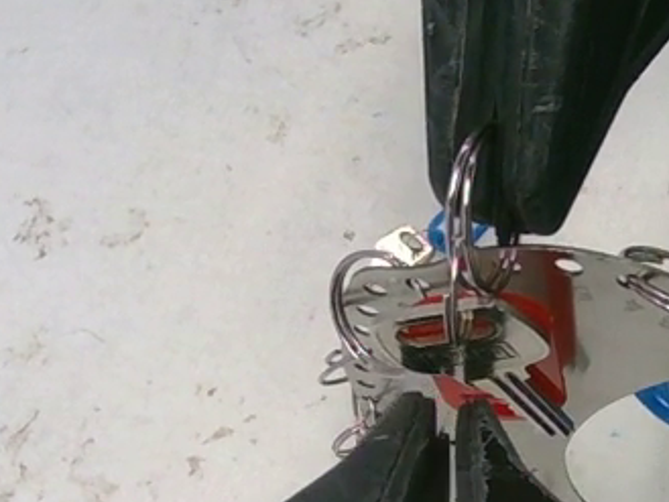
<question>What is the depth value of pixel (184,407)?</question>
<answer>391 millimetres</answer>
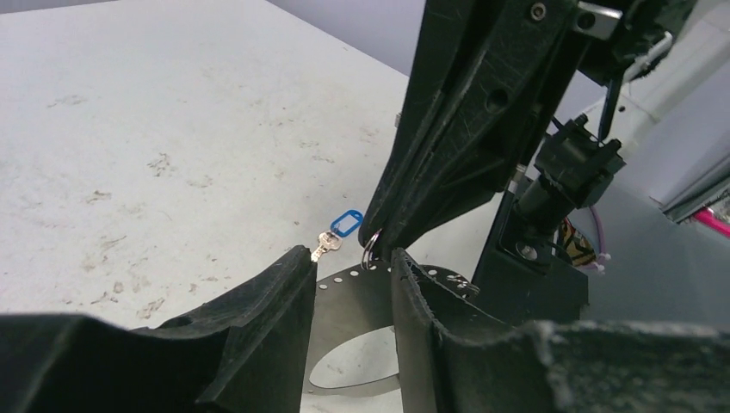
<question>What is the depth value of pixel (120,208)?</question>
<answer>345 millimetres</answer>
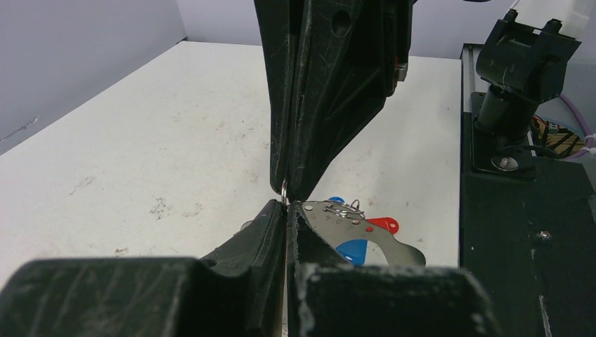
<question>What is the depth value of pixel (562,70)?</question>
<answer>337 millimetres</answer>
